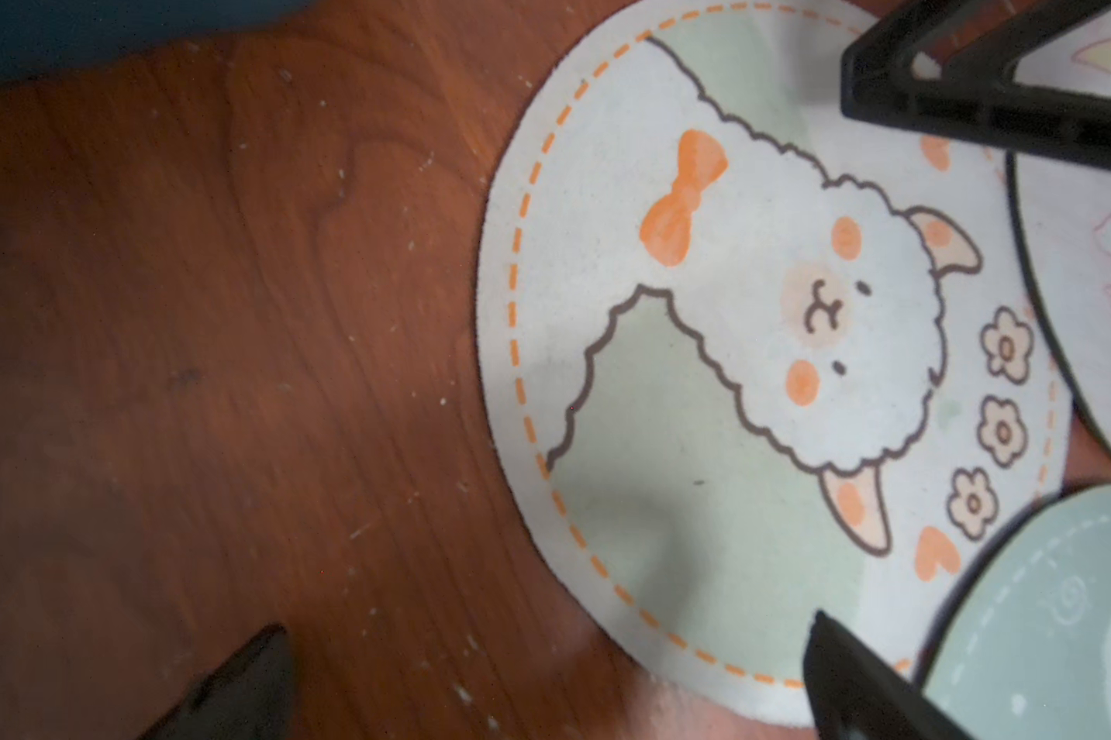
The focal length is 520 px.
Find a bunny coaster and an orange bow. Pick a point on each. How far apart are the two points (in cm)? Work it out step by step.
Bunny coaster: at (778, 404), depth: about 13.0 cm
Orange bow: at (665, 233), depth: about 12.9 cm
Difference across the image: about 4.9 cm
Depth difference = 13.0 - 12.9 = 0.1 cm
Total distance = sqrt(difference across the image^2 + depth difference^2) = sqrt(4.9^2 + 0.1^2) = 4.9 cm
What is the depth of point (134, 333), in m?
0.098
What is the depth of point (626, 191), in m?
0.127
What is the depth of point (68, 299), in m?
0.096
